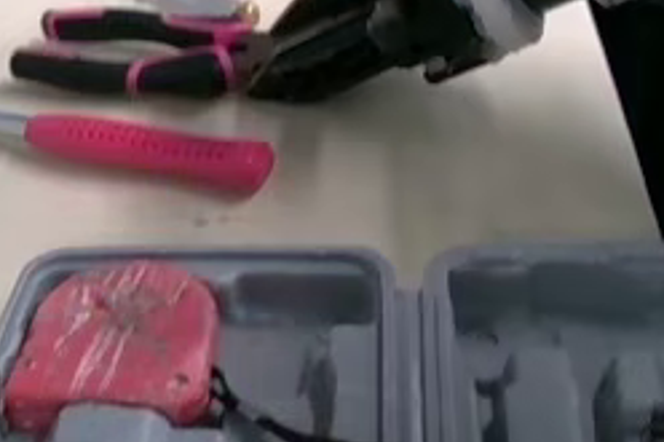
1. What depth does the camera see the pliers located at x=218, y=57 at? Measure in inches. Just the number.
16.6
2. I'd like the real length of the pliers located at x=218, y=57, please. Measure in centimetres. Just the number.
10.8
